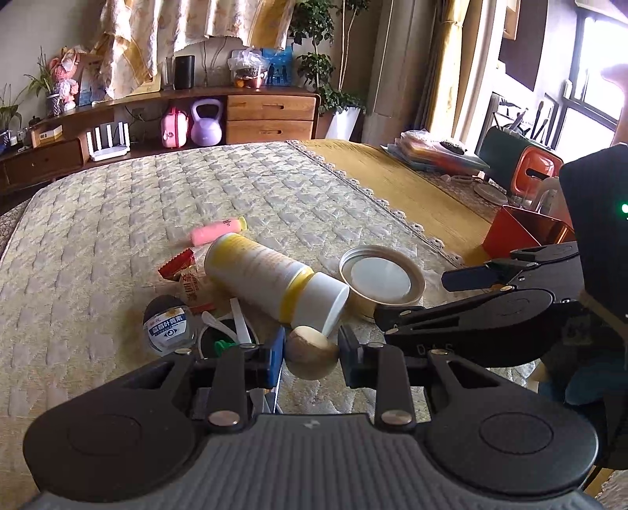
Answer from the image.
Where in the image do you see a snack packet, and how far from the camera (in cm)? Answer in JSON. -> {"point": [185, 275], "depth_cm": 21}
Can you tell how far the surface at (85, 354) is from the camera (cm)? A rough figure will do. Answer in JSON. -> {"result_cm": 16}
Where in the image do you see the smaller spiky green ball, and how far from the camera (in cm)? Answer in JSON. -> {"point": null, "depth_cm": null}
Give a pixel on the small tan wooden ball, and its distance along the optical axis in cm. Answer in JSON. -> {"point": [312, 358], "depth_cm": 12}
